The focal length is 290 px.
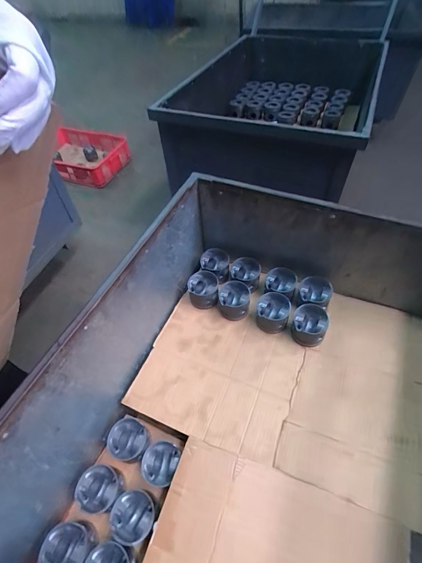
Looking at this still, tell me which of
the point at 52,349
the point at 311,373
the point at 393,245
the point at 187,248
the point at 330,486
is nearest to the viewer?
the point at 52,349

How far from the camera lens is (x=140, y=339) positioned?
756 millimetres

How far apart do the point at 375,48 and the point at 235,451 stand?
6.286 ft

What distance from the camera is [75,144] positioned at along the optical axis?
2.05 meters

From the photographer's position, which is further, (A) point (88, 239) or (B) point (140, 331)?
(A) point (88, 239)

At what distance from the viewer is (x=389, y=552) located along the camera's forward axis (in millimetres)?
537

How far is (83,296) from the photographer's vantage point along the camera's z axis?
1443mm

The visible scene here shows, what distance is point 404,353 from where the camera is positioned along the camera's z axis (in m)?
0.76

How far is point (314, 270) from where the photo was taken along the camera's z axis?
2.792 ft

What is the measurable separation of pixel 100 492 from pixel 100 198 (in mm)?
1607

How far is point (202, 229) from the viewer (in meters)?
0.92

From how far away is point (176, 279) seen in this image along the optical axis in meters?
0.86

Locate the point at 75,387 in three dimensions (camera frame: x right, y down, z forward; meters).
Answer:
(-0.259, 0.202, 0.563)

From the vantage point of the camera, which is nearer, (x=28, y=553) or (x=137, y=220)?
(x=28, y=553)

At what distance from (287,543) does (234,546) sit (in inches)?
3.94

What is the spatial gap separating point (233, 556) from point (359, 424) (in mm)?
370

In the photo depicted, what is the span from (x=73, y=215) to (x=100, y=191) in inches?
22.62

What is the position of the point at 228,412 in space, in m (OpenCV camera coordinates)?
(0.043, 0.314, 0.709)

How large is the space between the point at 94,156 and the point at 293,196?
1.80m

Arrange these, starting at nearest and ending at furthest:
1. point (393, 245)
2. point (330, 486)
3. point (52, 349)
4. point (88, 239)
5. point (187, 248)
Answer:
point (52, 349), point (330, 486), point (393, 245), point (187, 248), point (88, 239)

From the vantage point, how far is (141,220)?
175.3 cm

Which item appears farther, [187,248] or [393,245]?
[187,248]

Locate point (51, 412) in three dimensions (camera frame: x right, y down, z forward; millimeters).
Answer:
(-282, 231, 520)
